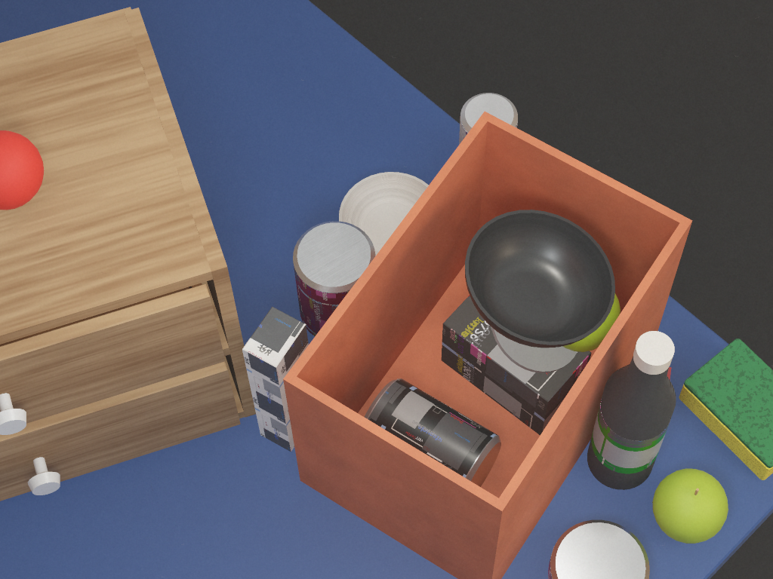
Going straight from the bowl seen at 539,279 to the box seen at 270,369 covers 0.24 m.
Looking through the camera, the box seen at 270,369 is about 1.29 m away.
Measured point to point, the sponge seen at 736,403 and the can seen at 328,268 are 0.39 m apart.
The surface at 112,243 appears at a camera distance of 1.22 m.
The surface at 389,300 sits 1.36 m from the camera.
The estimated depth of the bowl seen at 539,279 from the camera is 1.34 m.
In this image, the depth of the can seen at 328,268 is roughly 1.40 m.
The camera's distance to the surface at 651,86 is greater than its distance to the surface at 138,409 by 1.11 m.
